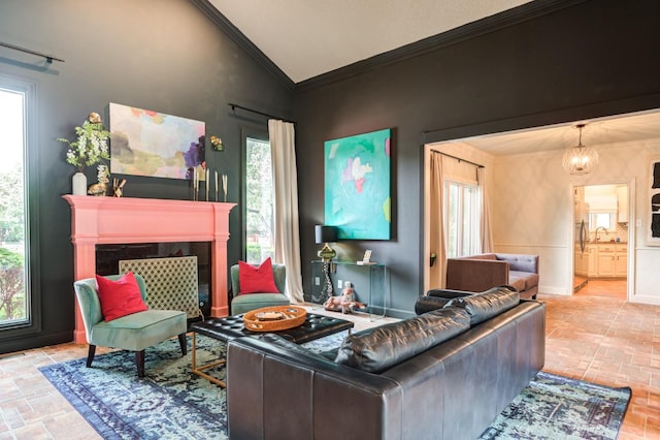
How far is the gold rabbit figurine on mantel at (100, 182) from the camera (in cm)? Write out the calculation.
Endpoints: (102, 164), (96, 196)
Real size ≈ 36.1 cm
Apparent size = √((102 − 96)² + (196 − 164)²) = 33 px
Focal length ≈ 380 px
Depth = focal length × real size / apparent size = 380 × 36.1 / 33 = 415.7 cm
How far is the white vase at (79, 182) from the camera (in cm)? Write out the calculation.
Endpoints: (79, 171), (79, 195)
Real size ≈ 25.4 cm
Apparent size = 195 − 171 = 24 px
Depth = focal length × real size / apparent size = 380 × 25.4 / 24 = 402.2 cm
